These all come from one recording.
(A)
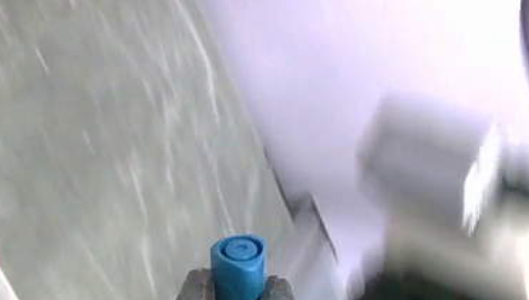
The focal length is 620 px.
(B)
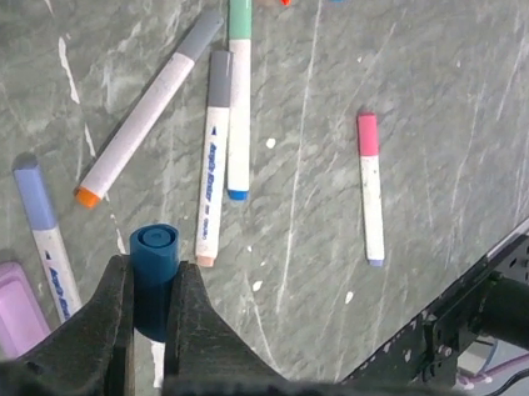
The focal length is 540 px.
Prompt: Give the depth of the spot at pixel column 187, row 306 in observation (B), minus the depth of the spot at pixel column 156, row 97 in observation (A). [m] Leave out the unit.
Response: -0.46

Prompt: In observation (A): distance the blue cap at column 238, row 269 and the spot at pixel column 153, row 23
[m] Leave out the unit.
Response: 0.50

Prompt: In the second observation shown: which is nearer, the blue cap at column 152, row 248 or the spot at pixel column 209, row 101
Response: blue cap at column 152, row 248

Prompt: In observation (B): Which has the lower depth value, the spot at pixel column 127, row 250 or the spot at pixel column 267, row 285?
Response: spot at pixel column 127, row 250

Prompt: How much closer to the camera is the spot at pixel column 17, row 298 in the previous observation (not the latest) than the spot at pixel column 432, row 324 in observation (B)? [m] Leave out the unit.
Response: 0.16

